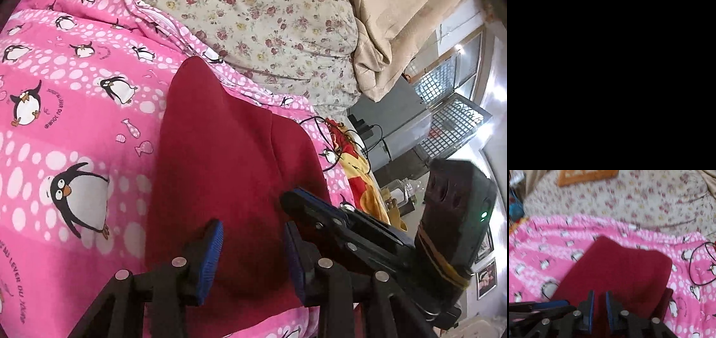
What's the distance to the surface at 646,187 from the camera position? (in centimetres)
39.2
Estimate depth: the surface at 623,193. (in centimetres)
43.9
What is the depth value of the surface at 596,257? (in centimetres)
20.3
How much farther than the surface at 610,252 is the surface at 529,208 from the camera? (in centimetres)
42.0
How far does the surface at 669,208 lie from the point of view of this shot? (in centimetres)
38.3
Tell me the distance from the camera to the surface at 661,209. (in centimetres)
39.3
